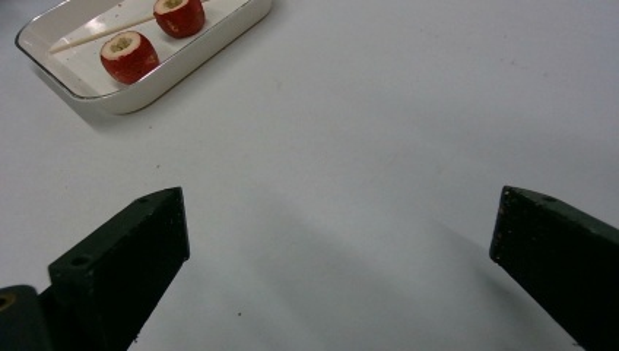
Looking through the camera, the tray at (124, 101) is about 6.7 inches away.
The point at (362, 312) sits 4.0 inches from the camera.
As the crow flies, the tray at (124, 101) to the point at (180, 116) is 1.2 inches.
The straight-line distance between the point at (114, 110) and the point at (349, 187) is 5.4 inches.
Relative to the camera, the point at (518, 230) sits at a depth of 3.0 inches.
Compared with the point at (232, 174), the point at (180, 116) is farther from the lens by 1.2 inches.
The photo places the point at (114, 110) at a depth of 6.9 inches.
